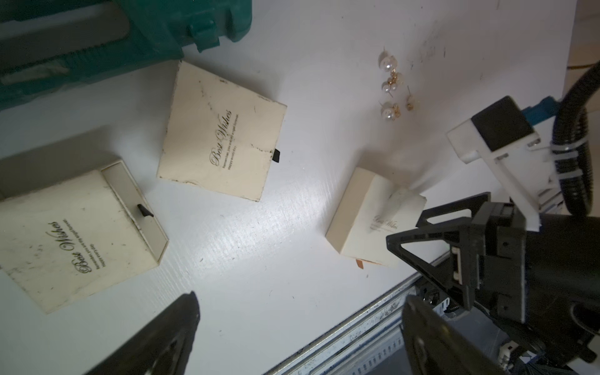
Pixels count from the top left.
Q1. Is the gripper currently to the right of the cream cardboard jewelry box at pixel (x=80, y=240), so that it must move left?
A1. yep

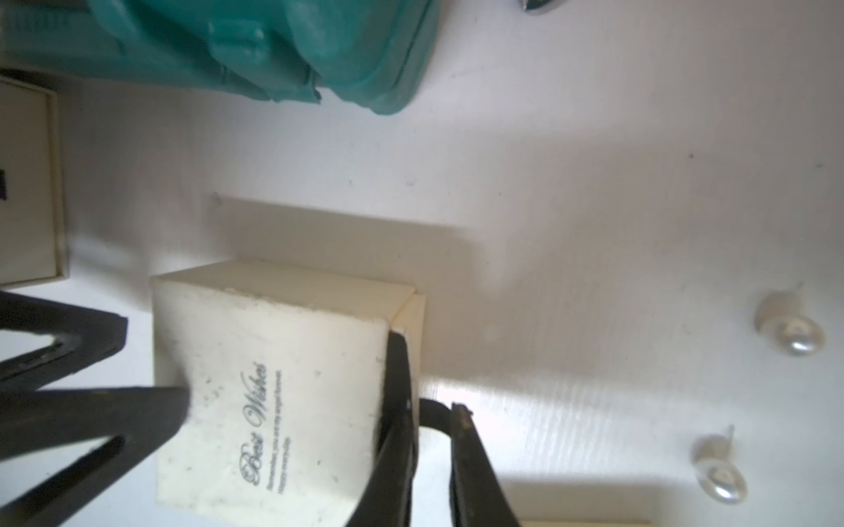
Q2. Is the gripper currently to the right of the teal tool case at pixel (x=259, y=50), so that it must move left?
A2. yep

